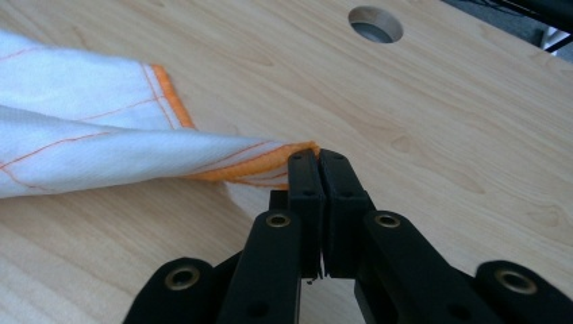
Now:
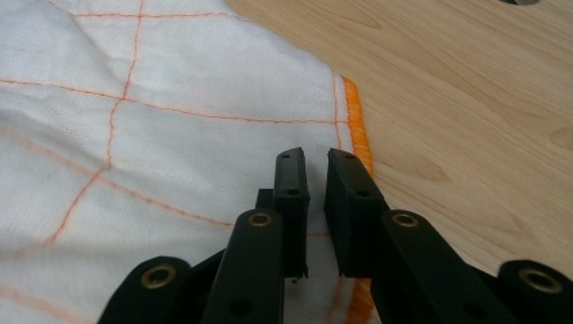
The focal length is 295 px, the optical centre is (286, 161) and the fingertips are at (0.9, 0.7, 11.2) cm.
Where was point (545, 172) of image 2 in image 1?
[384, 169]
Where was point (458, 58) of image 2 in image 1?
[331, 87]
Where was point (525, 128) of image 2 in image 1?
[374, 138]
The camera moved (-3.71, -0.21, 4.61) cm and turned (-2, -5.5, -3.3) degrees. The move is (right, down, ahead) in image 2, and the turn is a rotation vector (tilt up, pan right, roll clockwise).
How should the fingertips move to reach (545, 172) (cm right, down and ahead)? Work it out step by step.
In image 1: (384, 169)
Lens distortion: small
Without the rotation = (384, 169) rotated by (2, 5.5, 3.3) degrees = (416, 165)
Disparity in x = 416 - 545 = -129 px
Pixels from centre = 416 - 286 = 130 px
Depth = (focal length · move right - pixels from centre · move ahead) / disparity = (295 · (-3.71) - 130 · 4.61) / (-129) = (-1094.45 - 599.3) / (-129) = -1693.75 / (-129) = 13.1 cm
Right of the camera ≈ 11.7 cm
Down from the camera ≈ 0.5 cm
Offset = (right, down, depth) - fingertips = (11.7, 0.5, 13.1) - (0.9, 0.7, 11.2) = (10.8, -0.2, 1.9) cm
Between the fingers? no
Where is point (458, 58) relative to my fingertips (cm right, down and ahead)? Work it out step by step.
In image 1: (331, 87)
Lens distortion: small
Without the rotation = (331, 87) rotated by (2, 5.5, 3.3) degrees = (366, 78)
Disparity in x = 366 - 458 = -92 px
Pixels from centre = 366 - 286 = 80 px
Depth = (focal length · move right - pixels from centre · move ahead) / disparity = (295 · (-3.71) - 80 · 4.61) / (-92) = (-1094.45 - 368.8) / (-92) = -1463.25 / (-92) = 15.9 cm
Right of the camera = (x - centre x) · depth / focal length = (458 - 286) · 15.9 / 295 = 9.3 cm
Down from the camera = (y - centre y) · depth / focal length = (58 - 161) · 15.9 / 295 = -5.6 cm
Offset = (right, down, depth) - fingertips = (9.3, -5.6, 15.9) - (0.9, 0.7, 11.2) = (8.4, -6.3, 4.7) cm
Between the fingers? no
